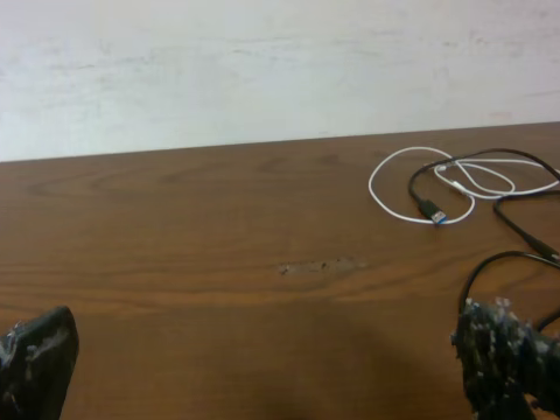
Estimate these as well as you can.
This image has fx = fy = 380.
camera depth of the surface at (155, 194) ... 49 cm.
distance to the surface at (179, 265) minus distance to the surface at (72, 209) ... -10 cm.
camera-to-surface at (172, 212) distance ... 45 cm.
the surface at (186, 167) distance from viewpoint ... 56 cm.
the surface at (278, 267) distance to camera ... 36 cm.
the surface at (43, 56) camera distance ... 53 cm.
